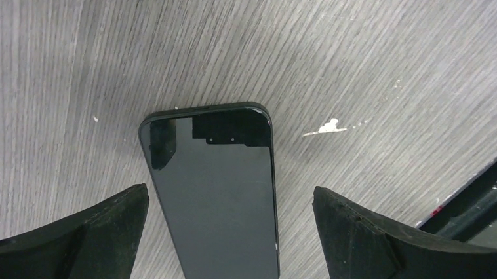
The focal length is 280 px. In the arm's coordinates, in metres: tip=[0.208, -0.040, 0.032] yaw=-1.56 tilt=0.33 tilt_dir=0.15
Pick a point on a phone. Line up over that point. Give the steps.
Phone: at (206, 143)
Going straight down, the gripper lands at: (230, 170)
Offset right in the image ≈ -0.013 m
Offset up in the image ≈ 0.018 m
Image right, in the arm's axes = (cos(yaw), sin(yaw)) = (cos(-1.56), sin(-1.56)) = (0.011, -1.000)
Image up, in the arm's axes = (-sin(yaw), cos(yaw)) = (1.000, 0.011)
Move = offset right * image right + offset up * image up = -0.013 * (0.011, -1.000) + 0.018 * (1.000, 0.011) = (0.018, 0.013) m
New position = tip + move = (0.208, -0.040) + (0.018, 0.013) = (0.226, -0.027) m
Length of the move = sqrt(0.018^2 + 0.013^2) = 0.022 m
Lined up before moving (within 0.02 m)? 0.022 >= 0.02, so no
